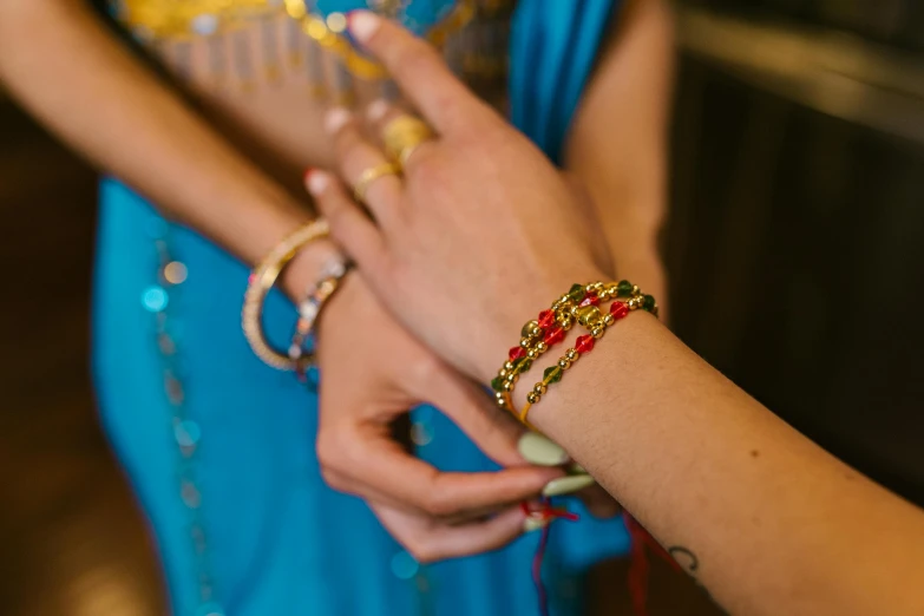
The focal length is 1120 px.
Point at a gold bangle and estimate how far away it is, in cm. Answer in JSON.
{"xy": [262, 289], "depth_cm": 46.4}
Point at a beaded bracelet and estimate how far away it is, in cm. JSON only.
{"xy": [555, 334], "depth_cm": 38.5}
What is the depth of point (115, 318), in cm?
54.7
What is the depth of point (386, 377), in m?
0.445
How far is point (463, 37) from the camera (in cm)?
52.7
